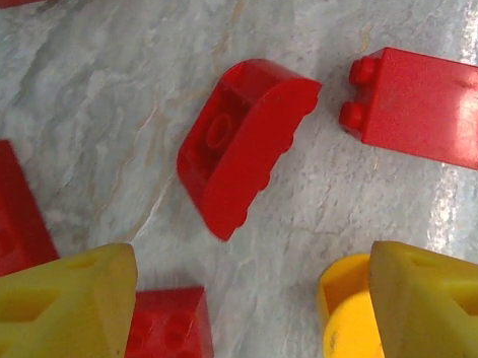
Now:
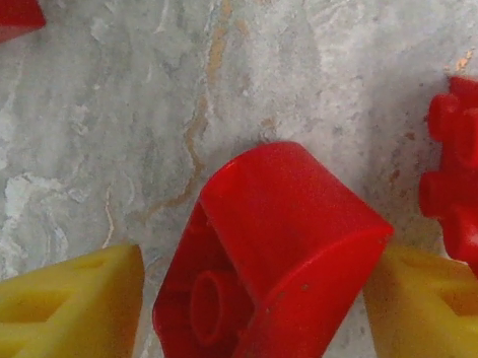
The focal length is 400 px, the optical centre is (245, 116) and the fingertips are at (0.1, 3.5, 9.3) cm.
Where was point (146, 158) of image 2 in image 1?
[186, 65]
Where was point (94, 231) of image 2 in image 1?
[143, 110]
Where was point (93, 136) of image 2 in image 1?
[156, 48]
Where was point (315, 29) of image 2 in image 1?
[294, 1]
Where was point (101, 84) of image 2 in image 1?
[167, 18]
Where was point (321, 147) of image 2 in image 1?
[289, 67]
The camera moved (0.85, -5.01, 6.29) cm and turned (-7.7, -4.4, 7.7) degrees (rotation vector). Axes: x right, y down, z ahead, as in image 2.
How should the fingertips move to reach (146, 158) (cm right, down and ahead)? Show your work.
Match in image 1: (186, 65)
Lens distortion: small
Corrected for the turn = (186, 65) rotated by (7.7, 4.4, -7.7) degrees = (206, 16)
Shift in y = 16 - 158 = -142 px
Pixels from centre = 16 - 116 = -100 px
Depth = (focal length · move down - pixels from centre · move ahead) / shift = (400 · (-5.01) - (-100) · 6.29) / (-142) = (-2004 - (-629)) / (-142) = -1375 / (-142) = 9.7 cm
Right of the camera = (x - centre x) · depth / focal length = (146 - 245) · 9.7 / 400 = -2.4 cm
Down from the camera = (y - centre y) · depth / focal length = (158 - 116) · 9.7 / 400 = 1.0 cm
From the fingertips = (right, down, depth) - fingertips = (-2.4, 1.0, 9.7) - (0.1, 3.5, 9.3) = (-2.5, -2.5, 0.4) cm
Would the fingertips close on that exact spot? no
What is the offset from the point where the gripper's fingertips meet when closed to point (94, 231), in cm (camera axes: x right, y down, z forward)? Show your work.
Match in image 1: (143, 110)
Lens distortion: small
Corrected for the turn = (143, 110) rotated by (7.7, 4.4, -7.7) degrees = (171, 68)
Shift in y = 68 - 231 = -163 px
Pixels from centre = 68 - 116 = -48 px
Depth = (focal length · move down - pixels from centre · move ahead) / shift = (400 · (-5.01) - (-48) · 6.29) / (-163) = (-2004 - (-301.92)) / (-163) = -1702.08 / (-163) = 10.4 cm
Right of the camera = (x - centre x) · depth / focal length = (94 - 245) · 10.4 / 400 = -3.9 cm
Down from the camera = (y - centre y) · depth / focal length = (231 - 116) · 10.4 / 400 = 3.0 cm
From the fingertips = (right, down, depth) - fingertips = (-3.9, 3.0, 10.4) - (0.1, 3.5, 9.3) = (-4.0, -0.5, 1.1) cm
Would the fingertips close on that exact spot? maybe
